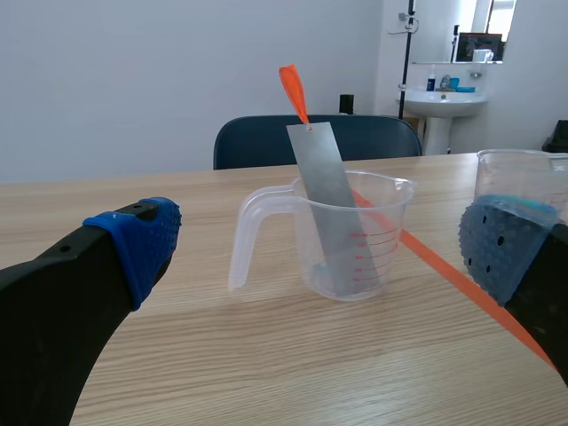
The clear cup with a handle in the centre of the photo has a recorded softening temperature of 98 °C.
Say whether the surface at (358, 76) is located less than 4.5 meters from the camera that shot this. (yes/no) Answer: Yes
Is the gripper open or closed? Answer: The gripper is open.
Can you tell me which is farther away, the surface at (491, 397) or the white washbasin near (452, 98)? Answer: white washbasin near (452, 98)
How far from the camera would you say the surface at (51, 54) is, in metres? Digits only. Answer: 1.14
Could you check if the surface at (416, 52) is closer to the camera than 6 meters? (yes/no) Answer: Yes
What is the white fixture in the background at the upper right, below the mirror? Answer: A pedestal washbasin
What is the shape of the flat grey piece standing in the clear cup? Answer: It is a long, thin rectangle.
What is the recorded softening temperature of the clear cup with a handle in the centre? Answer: Its recorded softening temperature is 98 °C.
